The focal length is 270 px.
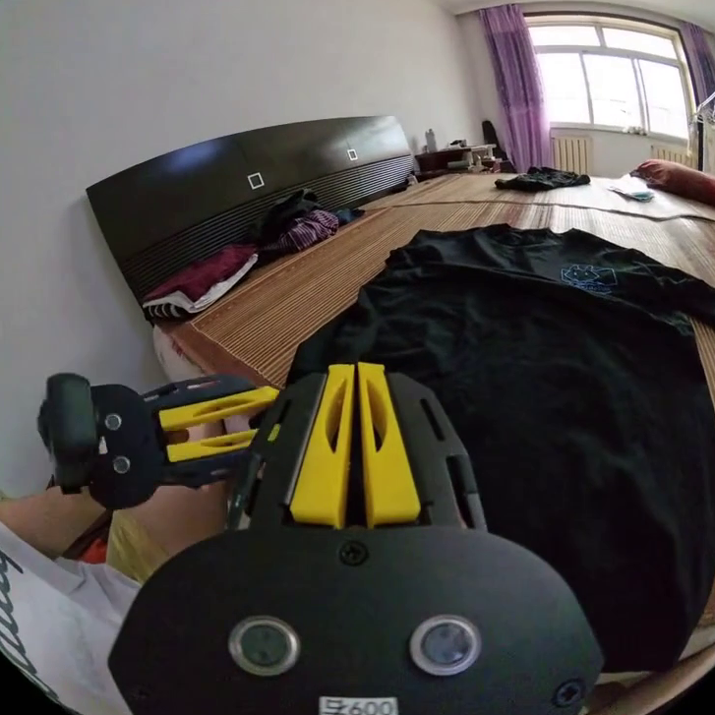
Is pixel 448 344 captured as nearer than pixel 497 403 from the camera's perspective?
No

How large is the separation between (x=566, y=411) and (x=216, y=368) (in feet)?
2.08

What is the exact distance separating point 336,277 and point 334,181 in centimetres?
136.9

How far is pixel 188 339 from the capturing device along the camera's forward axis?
717mm

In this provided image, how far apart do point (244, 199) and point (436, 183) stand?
142.9cm

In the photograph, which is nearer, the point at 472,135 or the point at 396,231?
the point at 396,231

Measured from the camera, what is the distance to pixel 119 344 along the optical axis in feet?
3.71

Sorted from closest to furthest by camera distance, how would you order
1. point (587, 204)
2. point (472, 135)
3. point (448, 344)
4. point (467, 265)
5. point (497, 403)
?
point (497, 403)
point (448, 344)
point (467, 265)
point (587, 204)
point (472, 135)

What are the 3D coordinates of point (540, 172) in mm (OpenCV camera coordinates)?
(1209, -1172, 1303)

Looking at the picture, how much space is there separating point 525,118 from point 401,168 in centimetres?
318.4

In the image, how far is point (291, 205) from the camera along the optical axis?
3.878ft

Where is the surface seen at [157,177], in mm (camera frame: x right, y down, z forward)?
(-997, -863, 955)

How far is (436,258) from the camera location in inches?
26.85

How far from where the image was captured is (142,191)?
926mm

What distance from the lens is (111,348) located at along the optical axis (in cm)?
110.2

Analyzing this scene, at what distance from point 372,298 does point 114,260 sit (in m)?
1.32

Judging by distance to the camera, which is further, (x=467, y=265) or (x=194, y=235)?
(x=194, y=235)

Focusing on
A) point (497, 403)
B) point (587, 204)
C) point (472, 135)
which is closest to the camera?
point (497, 403)

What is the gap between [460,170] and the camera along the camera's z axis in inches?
86.15

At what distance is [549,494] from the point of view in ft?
0.73

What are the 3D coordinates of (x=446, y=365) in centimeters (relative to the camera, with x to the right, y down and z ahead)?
(12.9, 1.2, 38.7)

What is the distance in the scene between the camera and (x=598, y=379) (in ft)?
0.95

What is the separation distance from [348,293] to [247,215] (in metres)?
1.10
